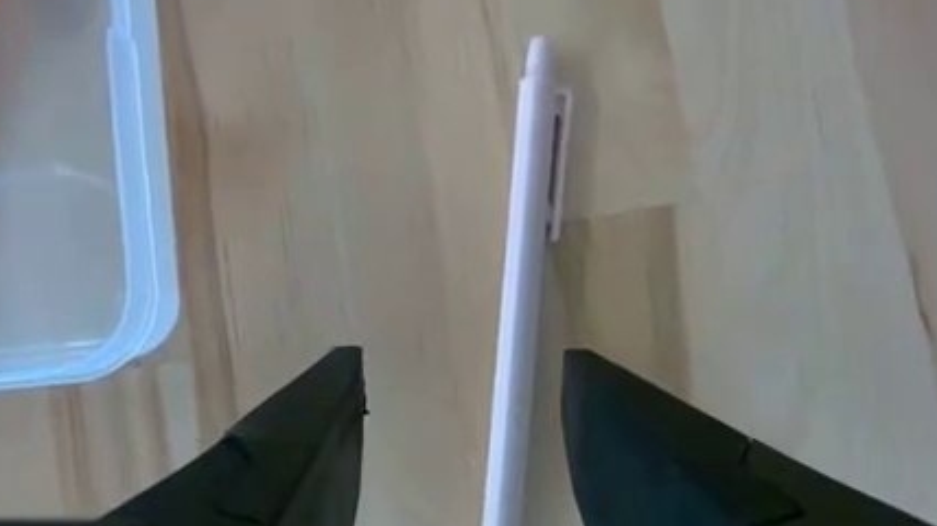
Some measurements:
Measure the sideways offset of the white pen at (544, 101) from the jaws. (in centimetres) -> right by 2.1 centimetres
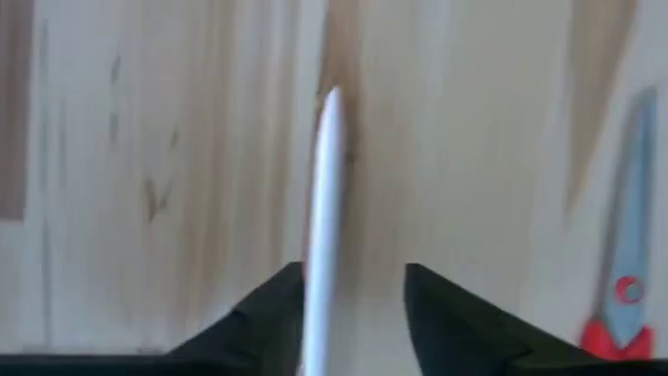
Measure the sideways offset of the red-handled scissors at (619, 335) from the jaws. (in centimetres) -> right by 11.1 centimetres
